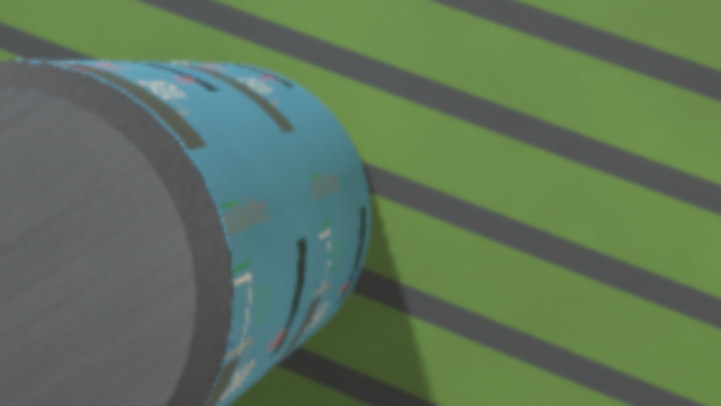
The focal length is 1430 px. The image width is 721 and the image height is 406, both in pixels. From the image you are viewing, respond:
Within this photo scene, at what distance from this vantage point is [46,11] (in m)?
0.327

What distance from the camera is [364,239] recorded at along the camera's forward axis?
30.7 cm

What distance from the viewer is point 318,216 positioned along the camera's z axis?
10.27 inches

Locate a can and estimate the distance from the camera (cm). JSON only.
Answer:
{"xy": [79, 265], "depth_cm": 20.1}

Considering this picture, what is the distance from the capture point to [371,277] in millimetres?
319

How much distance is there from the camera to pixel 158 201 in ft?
0.651

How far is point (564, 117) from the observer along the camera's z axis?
0.308 m

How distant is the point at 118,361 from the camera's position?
0.202 m
